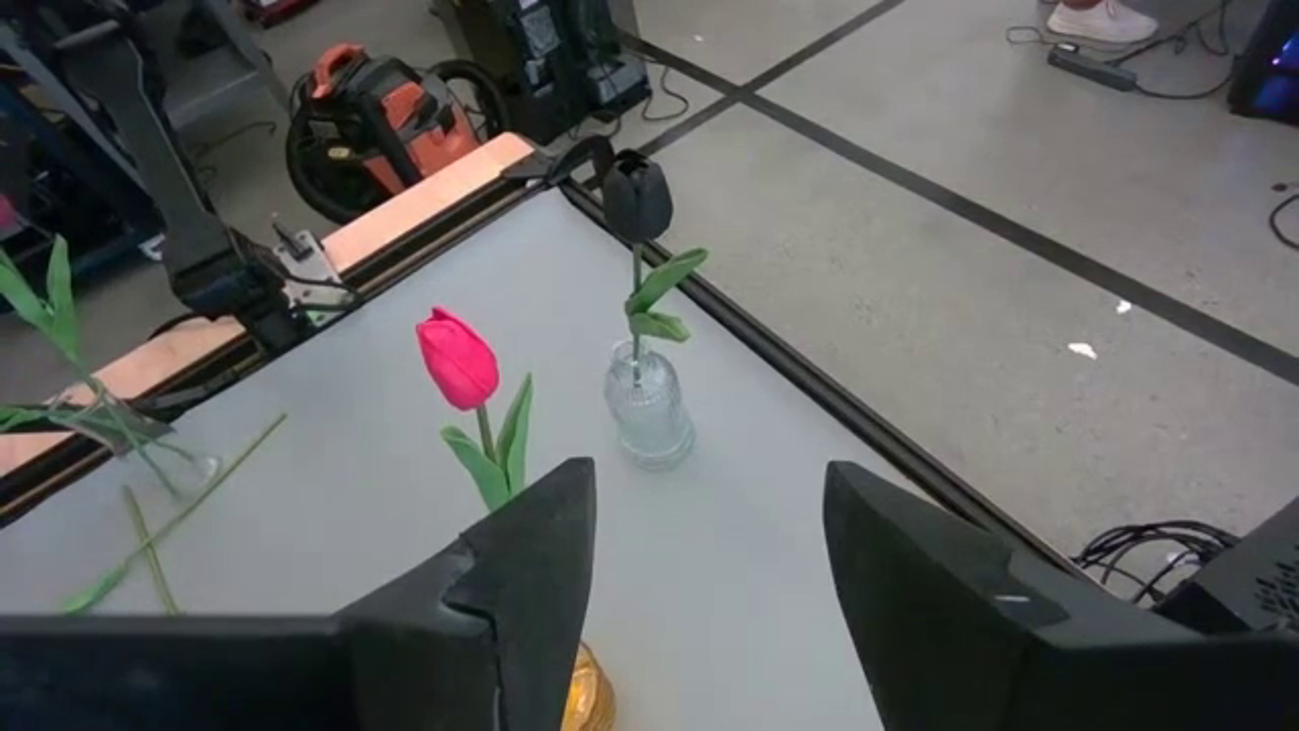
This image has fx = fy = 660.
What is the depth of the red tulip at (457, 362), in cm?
29.4
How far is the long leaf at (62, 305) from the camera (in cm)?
53.1
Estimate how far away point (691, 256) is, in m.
0.36
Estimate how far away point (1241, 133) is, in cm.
184.1
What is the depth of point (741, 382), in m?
0.60
